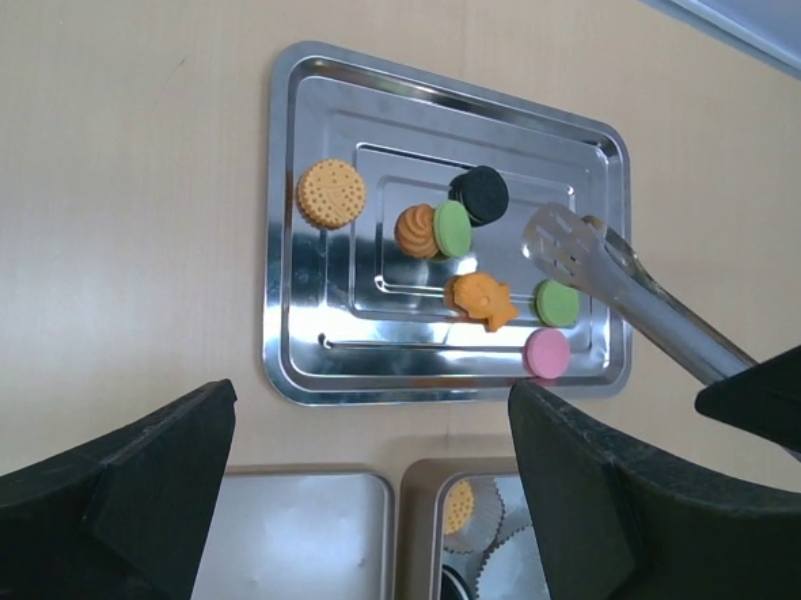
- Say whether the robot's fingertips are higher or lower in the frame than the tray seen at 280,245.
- Lower.
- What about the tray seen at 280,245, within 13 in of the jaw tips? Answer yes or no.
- Yes.
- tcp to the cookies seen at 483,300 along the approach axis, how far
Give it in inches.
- ~8.1 in.
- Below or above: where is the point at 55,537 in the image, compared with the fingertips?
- Below.
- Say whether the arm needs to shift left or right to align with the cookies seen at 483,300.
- Right.
